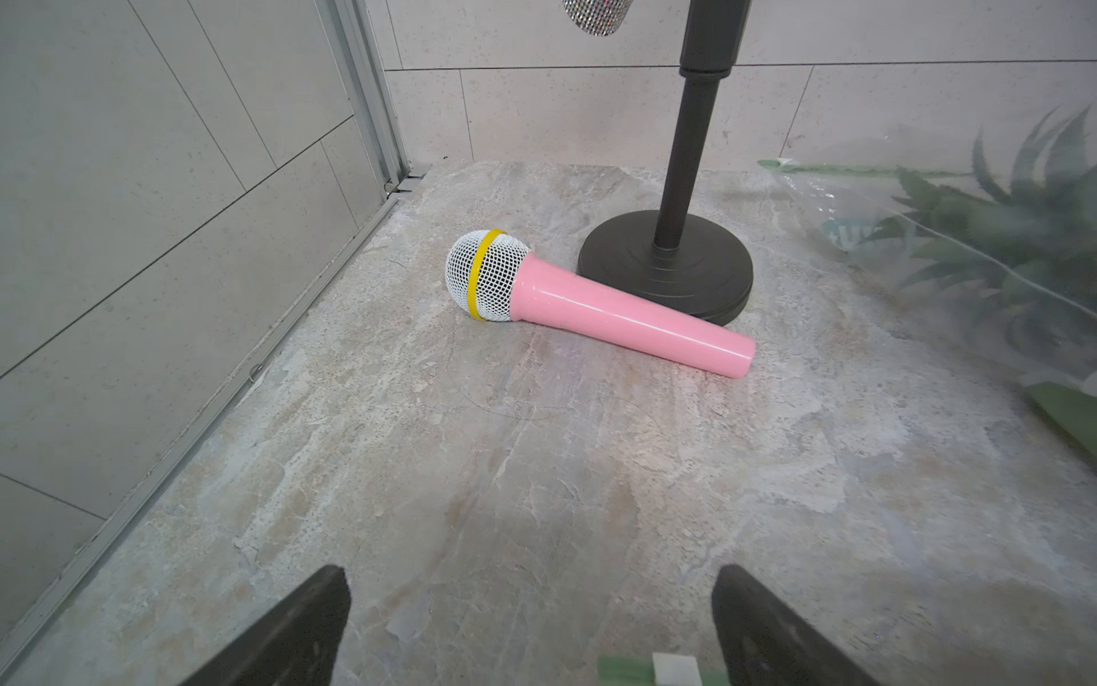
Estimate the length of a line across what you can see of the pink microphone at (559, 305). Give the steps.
Actual span ≈ 16.4 cm
Endpoints: (448, 257), (722, 375)
Span in pixels = √((722 − 448)² + (375 − 257)²) = 298 px
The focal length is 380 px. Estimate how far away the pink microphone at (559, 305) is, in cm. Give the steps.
Depth = focal length × actual span ÷ span in pixels = 380 × 16.4 ÷ 298 = 20.9 cm
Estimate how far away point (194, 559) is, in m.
0.16
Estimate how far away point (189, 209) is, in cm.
25.0
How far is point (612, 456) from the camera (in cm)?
17.9
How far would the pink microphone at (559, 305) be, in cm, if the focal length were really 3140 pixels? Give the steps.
Depth = focal length × actual span ÷ span in pixels = 3140 × 16.4 ÷ 298 = 172.8 cm
